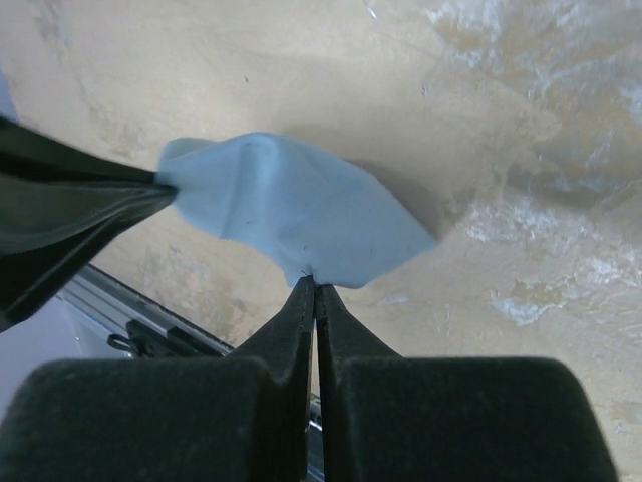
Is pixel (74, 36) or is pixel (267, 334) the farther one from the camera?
pixel (74, 36)
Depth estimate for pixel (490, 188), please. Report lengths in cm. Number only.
18.1
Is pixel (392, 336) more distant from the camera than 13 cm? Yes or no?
Yes
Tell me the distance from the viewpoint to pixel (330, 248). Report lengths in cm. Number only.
14.3
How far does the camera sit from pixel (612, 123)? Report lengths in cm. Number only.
14.7
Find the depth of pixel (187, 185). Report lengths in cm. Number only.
17.3
